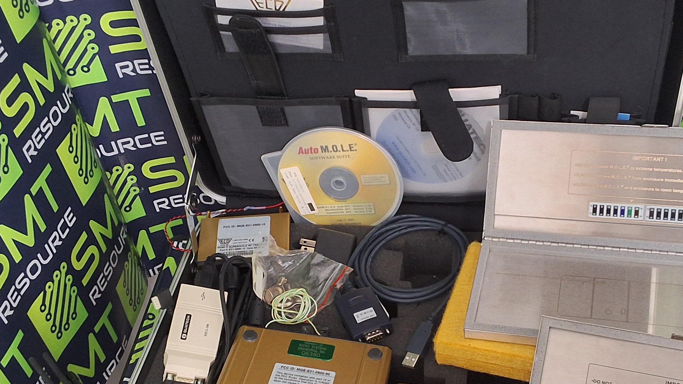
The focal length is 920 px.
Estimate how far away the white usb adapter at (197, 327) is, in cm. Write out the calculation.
Opposite edges: (204, 287), (184, 382)
Actual span ~ 8.1 cm
Apparent span = sqrt((204 - 184)**2 + (382 - 287)**2) = 97 px
Distance from the camera = focal length * actual span / apparent span = 920 * 8.1 / 97 = 76.8 cm
